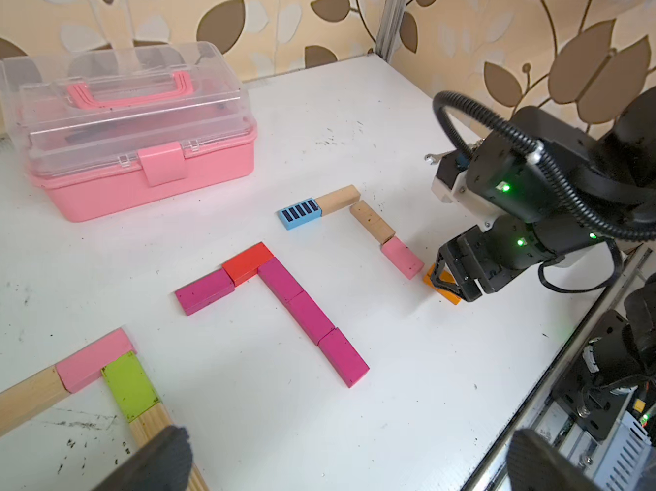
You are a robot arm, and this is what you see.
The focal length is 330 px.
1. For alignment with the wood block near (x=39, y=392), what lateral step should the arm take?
left: 284 mm
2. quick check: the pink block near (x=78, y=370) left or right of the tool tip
left
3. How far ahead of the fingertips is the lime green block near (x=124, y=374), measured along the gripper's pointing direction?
around 175 mm
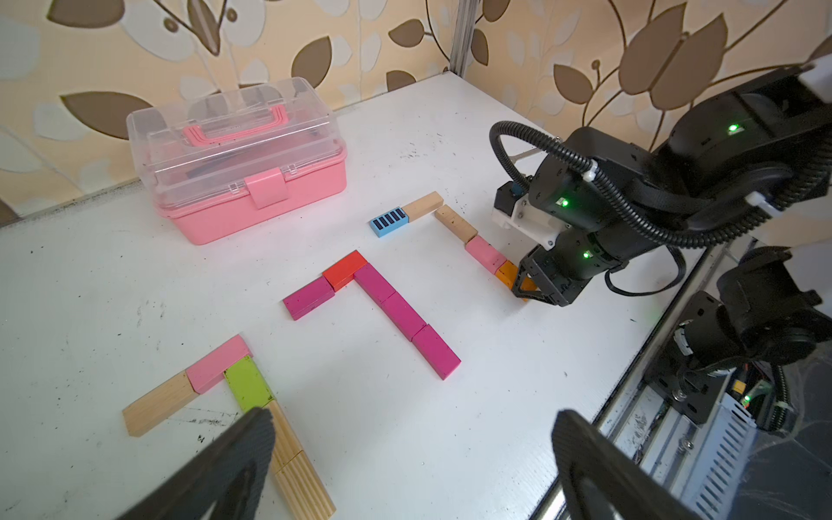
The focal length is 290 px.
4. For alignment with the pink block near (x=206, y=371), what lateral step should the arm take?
left: 230 mm
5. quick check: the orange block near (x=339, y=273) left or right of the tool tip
left
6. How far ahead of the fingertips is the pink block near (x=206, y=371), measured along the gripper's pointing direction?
around 170 mm
